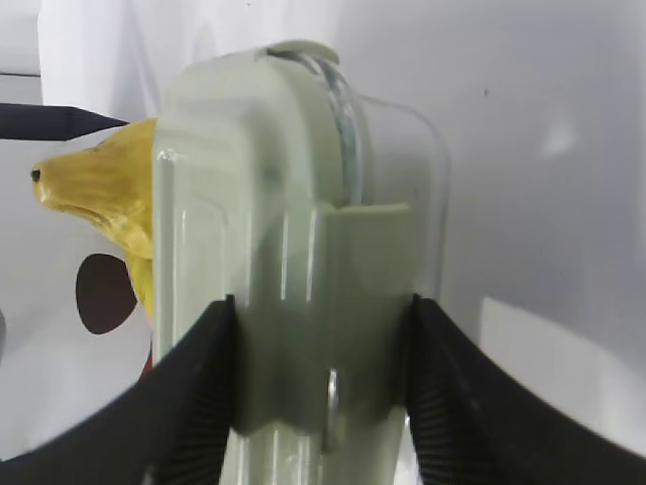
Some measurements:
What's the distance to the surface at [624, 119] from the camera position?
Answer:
10.9 cm.
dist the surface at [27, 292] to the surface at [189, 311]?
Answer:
21.3 cm.
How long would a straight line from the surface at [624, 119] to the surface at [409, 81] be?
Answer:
6.7 cm.
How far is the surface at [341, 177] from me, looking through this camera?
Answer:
10.3 cm.
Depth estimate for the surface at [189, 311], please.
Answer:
14.9 cm.
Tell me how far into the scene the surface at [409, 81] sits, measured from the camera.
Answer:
15.9 cm.
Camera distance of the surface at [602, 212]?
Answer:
11.4 cm.
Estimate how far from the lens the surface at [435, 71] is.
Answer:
15.0 cm.
